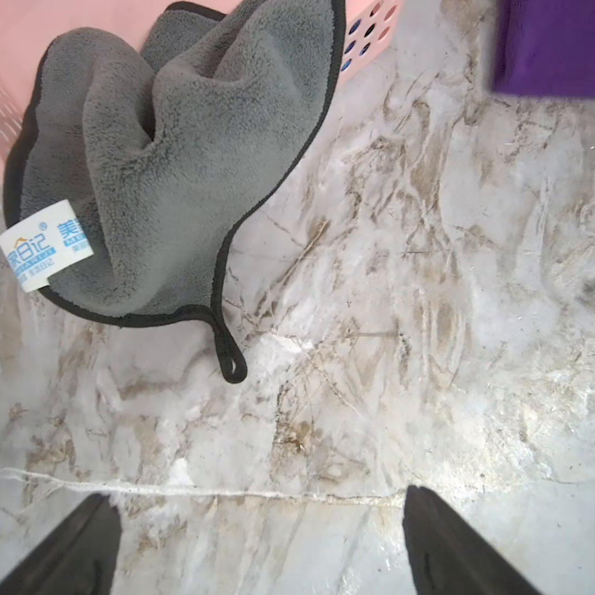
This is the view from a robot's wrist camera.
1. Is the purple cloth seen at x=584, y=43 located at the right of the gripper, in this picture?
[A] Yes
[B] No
A
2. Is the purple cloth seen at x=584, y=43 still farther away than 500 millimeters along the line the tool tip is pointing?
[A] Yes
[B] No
B
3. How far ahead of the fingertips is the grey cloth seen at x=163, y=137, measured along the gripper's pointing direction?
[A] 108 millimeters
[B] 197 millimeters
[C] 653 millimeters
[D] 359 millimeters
A
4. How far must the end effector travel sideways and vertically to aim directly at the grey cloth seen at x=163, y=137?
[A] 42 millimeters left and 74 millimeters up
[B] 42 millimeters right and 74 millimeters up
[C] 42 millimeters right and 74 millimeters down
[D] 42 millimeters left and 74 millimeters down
A
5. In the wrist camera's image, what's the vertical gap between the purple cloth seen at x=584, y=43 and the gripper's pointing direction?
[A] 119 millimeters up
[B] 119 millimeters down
A
